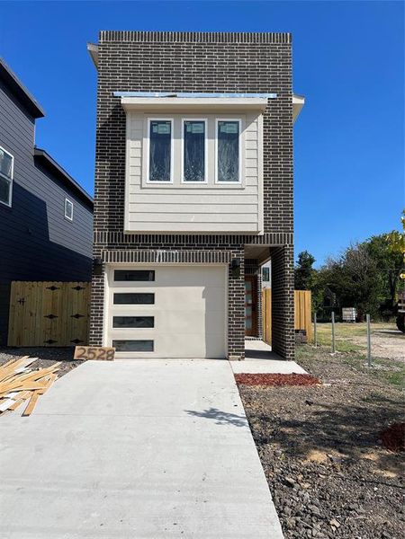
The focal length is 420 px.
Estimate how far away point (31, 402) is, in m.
5.660
